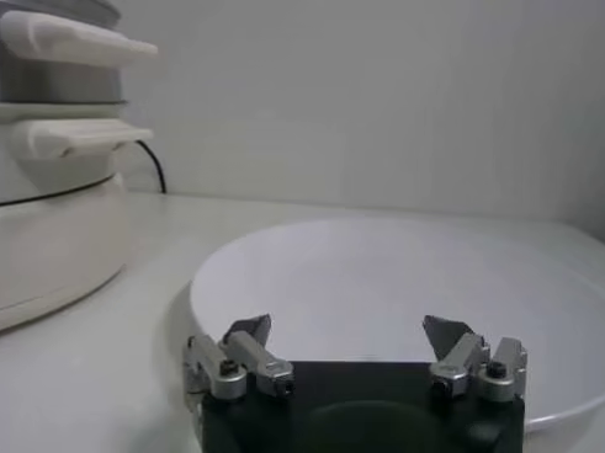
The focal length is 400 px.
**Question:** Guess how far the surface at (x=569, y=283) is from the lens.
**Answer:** 31.7cm

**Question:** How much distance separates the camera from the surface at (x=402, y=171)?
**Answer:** 60.3cm

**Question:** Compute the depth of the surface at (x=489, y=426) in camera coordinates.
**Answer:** 12.4cm

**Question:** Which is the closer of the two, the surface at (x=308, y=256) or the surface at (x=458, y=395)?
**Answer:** the surface at (x=458, y=395)

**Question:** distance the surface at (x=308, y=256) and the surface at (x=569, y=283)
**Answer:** 23.0cm

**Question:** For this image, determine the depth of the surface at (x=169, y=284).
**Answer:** 36.4cm

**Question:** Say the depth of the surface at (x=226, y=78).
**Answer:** 60.2cm

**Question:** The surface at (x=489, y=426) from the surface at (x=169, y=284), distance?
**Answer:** 29.8cm

